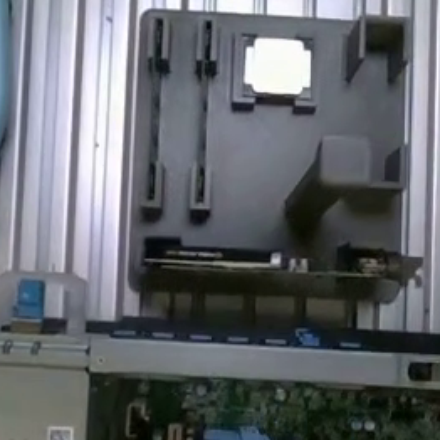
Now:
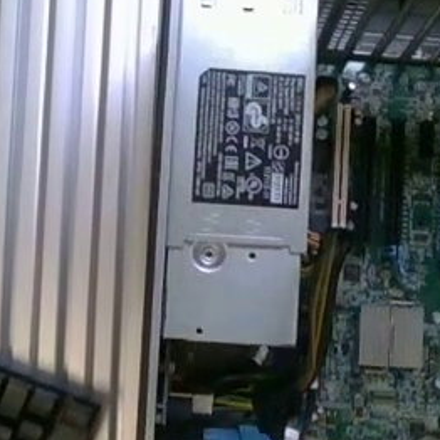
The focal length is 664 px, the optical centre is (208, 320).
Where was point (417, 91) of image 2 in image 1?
[252, 401]
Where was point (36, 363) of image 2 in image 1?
out of view
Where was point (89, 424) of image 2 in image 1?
out of view
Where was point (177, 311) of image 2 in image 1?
out of view
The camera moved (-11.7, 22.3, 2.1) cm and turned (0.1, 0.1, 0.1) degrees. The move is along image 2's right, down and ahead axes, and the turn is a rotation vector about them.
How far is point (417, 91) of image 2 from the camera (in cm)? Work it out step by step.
Match in image 1: (252, 401)
Lens distortion: small
Without the rotation = (252, 401) rotated by (-0.1, -0.1, -0.1) degrees = (251, 402)
Parallax in y = 402 - 91 = 311 px
Pixels from centre = 402 - 320 = 82 px
Depth = (focal length * move down - pixels from centre * move ahead) / parallax = (664 * 22.3 - 82 * 2.1) / 311 = (14807.2 - 172.2) / 311 = 14635 / 311 = 47.1 cm
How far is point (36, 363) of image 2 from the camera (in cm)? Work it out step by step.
Match in image 1: out of view, so can't triangulate
Depth ~ 47.1 cm
